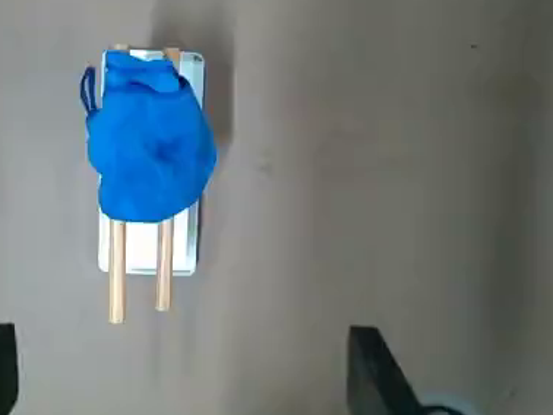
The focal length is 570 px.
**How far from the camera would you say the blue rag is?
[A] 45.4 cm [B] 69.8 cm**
A

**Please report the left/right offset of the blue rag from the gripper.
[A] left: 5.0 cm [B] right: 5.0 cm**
A

